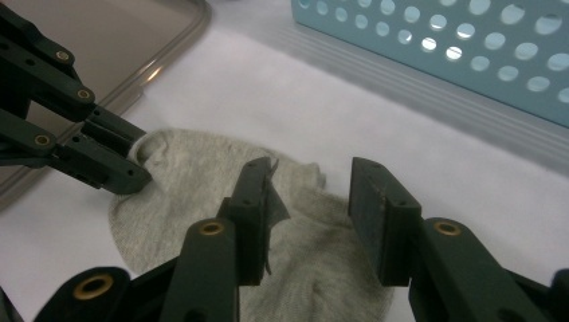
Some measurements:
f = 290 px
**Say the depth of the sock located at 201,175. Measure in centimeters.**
15.2 centimeters

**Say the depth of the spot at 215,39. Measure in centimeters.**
22.5 centimeters

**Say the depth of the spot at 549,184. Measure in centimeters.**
15.2 centimeters

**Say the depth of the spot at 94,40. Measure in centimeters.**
23.4 centimeters

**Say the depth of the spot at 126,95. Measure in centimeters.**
20.3 centimeters

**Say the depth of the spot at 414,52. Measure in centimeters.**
18.3 centimeters

